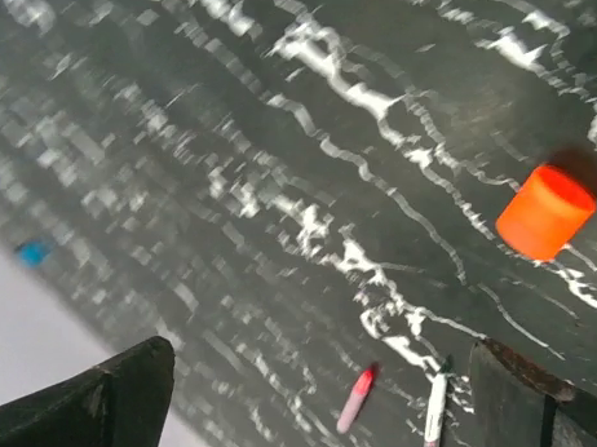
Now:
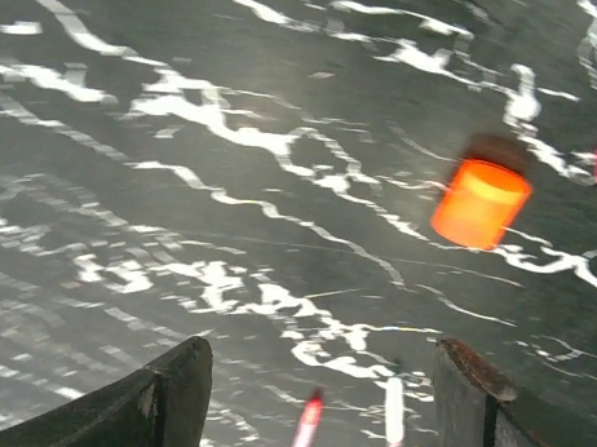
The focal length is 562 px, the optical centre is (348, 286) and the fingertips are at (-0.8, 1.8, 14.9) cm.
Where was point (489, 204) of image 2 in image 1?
[553, 216]
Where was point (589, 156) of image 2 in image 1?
out of view
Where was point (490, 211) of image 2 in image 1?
[553, 224]
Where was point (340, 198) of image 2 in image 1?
[423, 175]
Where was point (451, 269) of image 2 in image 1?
[511, 278]
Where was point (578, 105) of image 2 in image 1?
out of view
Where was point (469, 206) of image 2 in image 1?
[535, 213]
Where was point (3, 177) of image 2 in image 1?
[172, 84]
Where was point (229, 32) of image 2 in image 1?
out of view
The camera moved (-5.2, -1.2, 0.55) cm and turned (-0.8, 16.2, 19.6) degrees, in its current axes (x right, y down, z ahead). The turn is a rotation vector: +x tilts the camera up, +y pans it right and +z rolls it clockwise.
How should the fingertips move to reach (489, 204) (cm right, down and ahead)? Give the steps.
Match in image 1: (553, 216)
Lens distortion: small
Corrected for the turn = (553, 216) rotated by (0.8, -16.2, -19.6) degrees = (355, 177)
Shift in x = 355 - 489 = -134 px
Pixels from centre = 355 - 348 = 7 px
Depth = (focal length · move right - pixels from centre · move ahead) / shift = (562 · (-5.2) - 7 · 0.55) / (-134) = (-2922.4 - 3.85) / (-134) = -2926.25 / (-134) = 21.8 cm
Right of the camera = (x - centre x) · depth / focal length = (489 - 348) · 21.8 / 562 = 5.5 cm
Down from the camera = (y - centre y) · depth / focal length = (204 - 286) · 21.8 / 562 = -3.2 cm
Offset = (right, down, depth) - fingertips = (5.5, -3.2, 21.8) - (-0.8, 1.8, 14.9) = (6.3, -5.0, 6.9) cm
If I closed now, would that point be between the fingertips? no
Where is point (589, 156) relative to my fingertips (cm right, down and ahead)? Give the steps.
Match in image 1: out of view, so can't triangulate
Depth ≈ 20.5 cm
Right of the camera = (x - centre x) · depth / focal length = (589 - 348) · 20.5 / 562 = 8.8 cm
Down from the camera = (y - centre y) · depth / focal length = (156 - 286) · 20.5 / 562 = -4.7 cm
Offset = (right, down, depth) - fingertips = (8.8, -4.7, 20.5) - (-0.8, 1.8, 14.9) = (9.6, -6.5, 5.6) cm
If I closed now, would that point be between the fingertips? no
